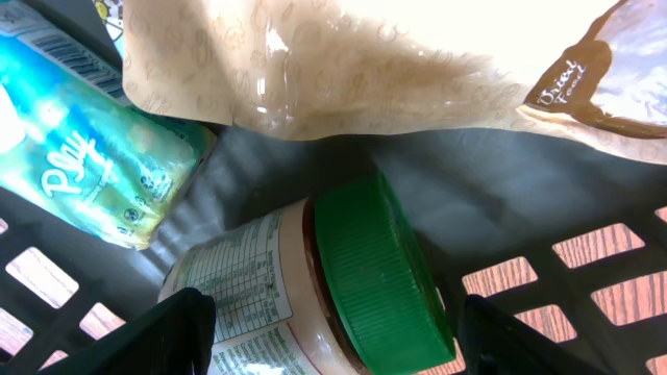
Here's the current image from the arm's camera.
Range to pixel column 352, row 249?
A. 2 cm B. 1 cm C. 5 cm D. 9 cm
D. 9 cm

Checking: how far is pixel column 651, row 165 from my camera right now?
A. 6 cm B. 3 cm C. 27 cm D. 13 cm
D. 13 cm

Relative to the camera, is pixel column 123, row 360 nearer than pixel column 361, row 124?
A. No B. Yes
B. Yes

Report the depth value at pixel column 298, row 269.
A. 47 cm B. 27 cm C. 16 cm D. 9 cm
D. 9 cm

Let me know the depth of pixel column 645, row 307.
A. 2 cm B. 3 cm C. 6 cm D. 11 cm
D. 11 cm

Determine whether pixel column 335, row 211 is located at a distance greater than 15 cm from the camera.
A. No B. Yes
A. No

